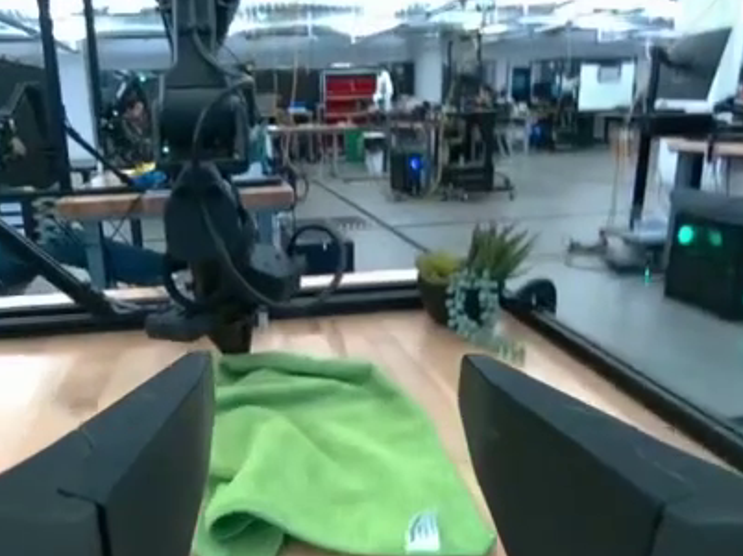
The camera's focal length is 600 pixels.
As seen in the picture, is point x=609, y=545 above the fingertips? No.
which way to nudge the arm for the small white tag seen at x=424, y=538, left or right Pretty sure it's right.
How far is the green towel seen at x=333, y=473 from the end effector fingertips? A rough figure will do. It's 35 centimeters.
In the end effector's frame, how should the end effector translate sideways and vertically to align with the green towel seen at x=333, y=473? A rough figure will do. Move 2 centimeters to the right and 23 centimeters down.
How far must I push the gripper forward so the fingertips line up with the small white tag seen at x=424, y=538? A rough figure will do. Around 20 centimeters to go.
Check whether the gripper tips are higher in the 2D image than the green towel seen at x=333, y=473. Yes.
